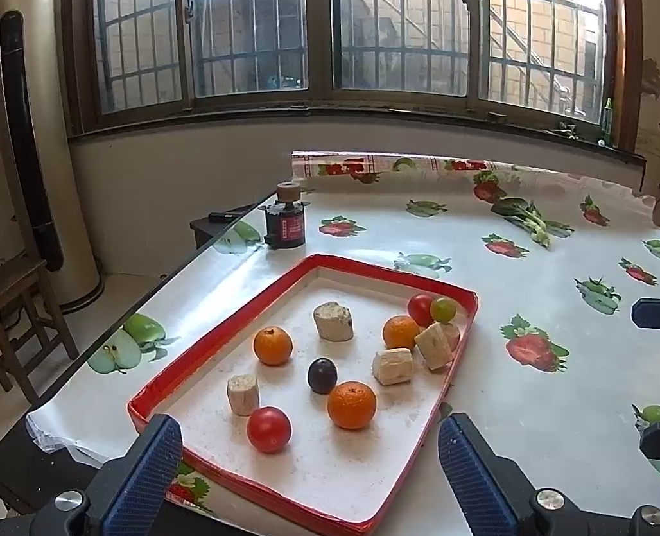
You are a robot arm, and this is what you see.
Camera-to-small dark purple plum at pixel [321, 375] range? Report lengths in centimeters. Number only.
30.5
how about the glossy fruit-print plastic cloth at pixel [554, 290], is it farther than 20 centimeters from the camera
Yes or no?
yes
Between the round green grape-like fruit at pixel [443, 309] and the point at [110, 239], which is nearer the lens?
round green grape-like fruit at pixel [443, 309]
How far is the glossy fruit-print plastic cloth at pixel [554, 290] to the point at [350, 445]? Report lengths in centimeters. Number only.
37.2
